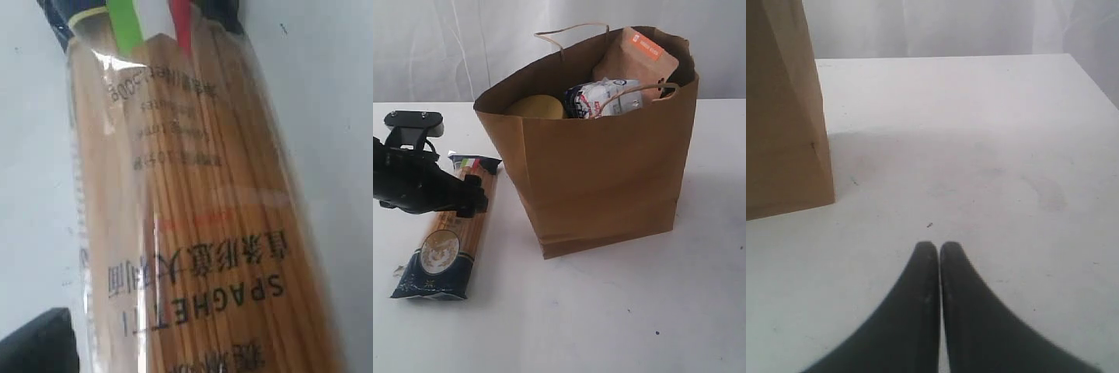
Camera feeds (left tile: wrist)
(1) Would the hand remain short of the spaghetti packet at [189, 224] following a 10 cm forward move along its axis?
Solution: Nope
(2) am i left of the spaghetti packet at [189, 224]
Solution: Nope
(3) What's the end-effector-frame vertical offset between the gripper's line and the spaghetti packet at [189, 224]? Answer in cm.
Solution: Up by 1.1 cm
